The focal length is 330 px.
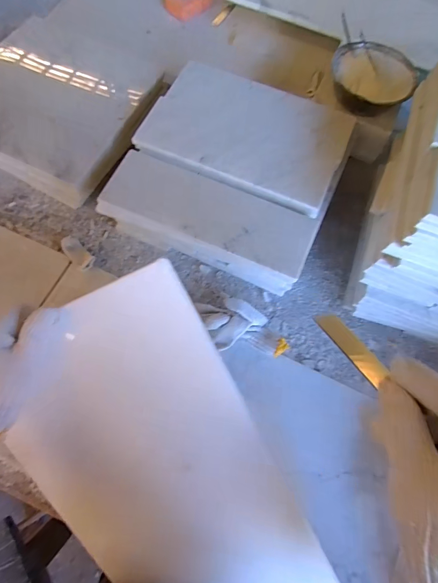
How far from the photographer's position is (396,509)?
0.213 meters

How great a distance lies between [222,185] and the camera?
50.0cm

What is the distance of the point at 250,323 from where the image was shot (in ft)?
1.639

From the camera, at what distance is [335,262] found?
59.7 cm

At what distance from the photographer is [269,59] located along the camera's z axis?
2.482ft

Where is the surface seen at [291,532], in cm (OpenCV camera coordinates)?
(7.2, 24.4, 32.8)

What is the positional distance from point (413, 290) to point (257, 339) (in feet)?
0.755

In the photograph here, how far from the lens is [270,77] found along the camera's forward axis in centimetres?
75.0

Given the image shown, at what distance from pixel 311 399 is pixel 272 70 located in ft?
2.321

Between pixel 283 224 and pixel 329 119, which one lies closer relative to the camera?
pixel 283 224

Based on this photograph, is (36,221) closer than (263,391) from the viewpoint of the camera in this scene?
No

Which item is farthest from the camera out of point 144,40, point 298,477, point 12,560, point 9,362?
point 144,40

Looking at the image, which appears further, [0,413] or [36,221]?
[36,221]

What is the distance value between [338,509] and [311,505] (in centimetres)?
3.5

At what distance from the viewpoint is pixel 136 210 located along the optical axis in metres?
0.470

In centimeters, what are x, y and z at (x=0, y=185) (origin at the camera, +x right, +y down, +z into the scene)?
(-41.1, -19.9, 61.0)

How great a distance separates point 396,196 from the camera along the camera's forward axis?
461mm

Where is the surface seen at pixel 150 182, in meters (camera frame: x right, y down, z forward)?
(-0.103, -0.162, 0.491)

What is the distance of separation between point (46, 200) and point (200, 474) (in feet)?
1.758

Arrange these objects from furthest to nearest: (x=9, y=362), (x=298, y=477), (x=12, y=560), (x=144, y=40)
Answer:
(x=144, y=40) → (x=12, y=560) → (x=298, y=477) → (x=9, y=362)

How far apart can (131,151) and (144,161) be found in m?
0.028

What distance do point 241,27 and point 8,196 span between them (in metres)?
0.640

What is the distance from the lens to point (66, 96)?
1.894ft
